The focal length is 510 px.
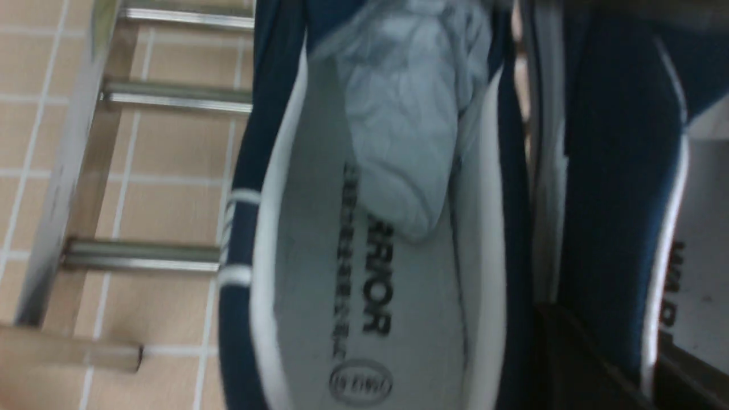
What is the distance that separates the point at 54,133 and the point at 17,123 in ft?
0.068

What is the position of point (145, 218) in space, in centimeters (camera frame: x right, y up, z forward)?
(-10.9, -0.3, 25.4)

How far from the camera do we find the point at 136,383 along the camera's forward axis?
0.230 metres

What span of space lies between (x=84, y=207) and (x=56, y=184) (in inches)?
0.46

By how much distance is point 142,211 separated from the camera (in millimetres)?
255

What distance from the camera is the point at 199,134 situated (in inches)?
10.69

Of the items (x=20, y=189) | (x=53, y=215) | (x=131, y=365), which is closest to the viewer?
(x=53, y=215)

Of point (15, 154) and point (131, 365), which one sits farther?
point (15, 154)

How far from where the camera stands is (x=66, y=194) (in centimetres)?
16.8

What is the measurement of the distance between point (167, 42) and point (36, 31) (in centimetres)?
7.2

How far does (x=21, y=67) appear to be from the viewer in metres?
0.278

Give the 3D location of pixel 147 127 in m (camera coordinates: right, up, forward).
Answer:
(-0.115, 0.044, 0.271)

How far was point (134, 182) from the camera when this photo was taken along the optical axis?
0.855ft

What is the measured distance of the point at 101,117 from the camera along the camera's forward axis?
0.184 metres

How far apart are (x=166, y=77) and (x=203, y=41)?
0.095ft

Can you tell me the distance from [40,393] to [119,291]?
5.2 cm

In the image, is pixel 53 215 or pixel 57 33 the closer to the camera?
pixel 53 215

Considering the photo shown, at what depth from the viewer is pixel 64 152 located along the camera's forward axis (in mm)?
173

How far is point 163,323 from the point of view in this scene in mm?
239

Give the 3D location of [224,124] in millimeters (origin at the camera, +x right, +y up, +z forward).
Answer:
(-76, 46, 274)

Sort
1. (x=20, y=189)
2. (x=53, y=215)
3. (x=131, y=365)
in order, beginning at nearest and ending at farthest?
(x=53, y=215)
(x=131, y=365)
(x=20, y=189)

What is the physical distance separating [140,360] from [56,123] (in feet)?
0.435

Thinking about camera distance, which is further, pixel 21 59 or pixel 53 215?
pixel 21 59
